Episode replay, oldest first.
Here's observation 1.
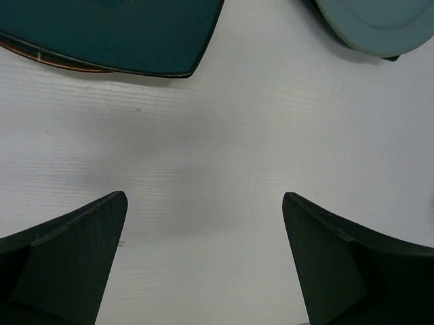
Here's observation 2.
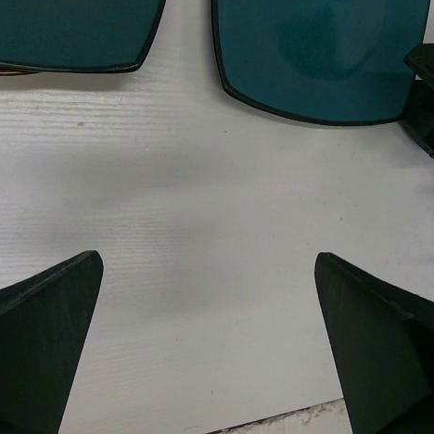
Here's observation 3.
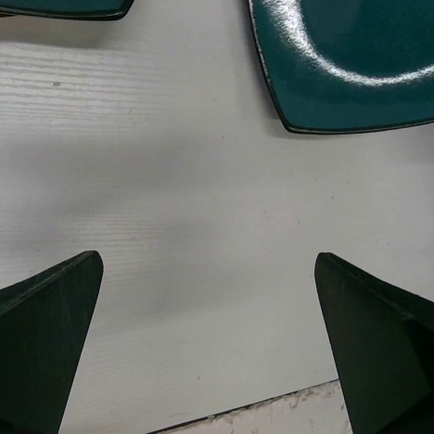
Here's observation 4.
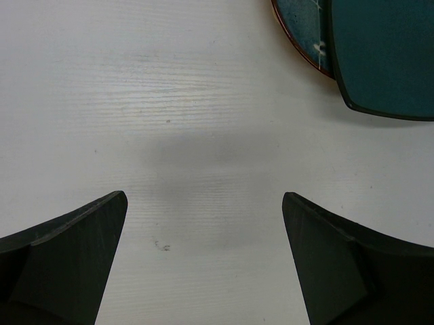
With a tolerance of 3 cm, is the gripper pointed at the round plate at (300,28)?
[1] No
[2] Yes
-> [1]
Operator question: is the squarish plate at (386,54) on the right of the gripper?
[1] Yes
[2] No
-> [1]
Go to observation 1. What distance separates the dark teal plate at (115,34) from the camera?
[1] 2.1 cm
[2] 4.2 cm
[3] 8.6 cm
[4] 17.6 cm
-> [4]
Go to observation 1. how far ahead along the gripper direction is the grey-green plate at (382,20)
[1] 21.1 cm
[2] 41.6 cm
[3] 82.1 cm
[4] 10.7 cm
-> [1]
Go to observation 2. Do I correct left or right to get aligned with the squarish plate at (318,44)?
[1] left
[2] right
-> [2]
